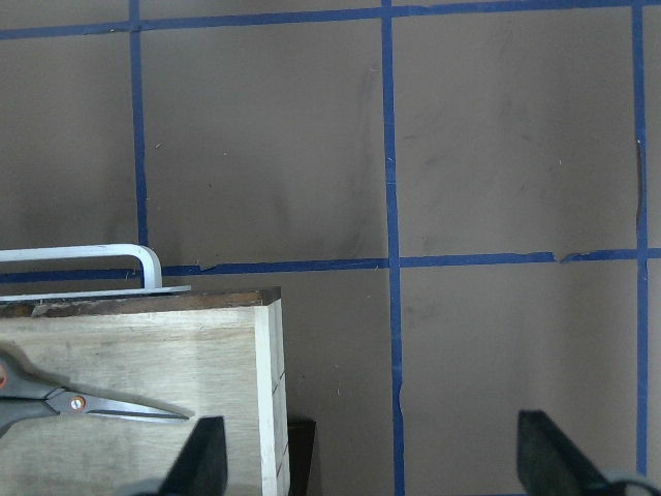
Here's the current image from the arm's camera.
* **the scissors at (x=28, y=397) lateral offset from the jaws:** left: 23.3 centimeters
* **the scissors at (x=28, y=397) forward distance from tips along the tool axis:** 17.6 centimeters
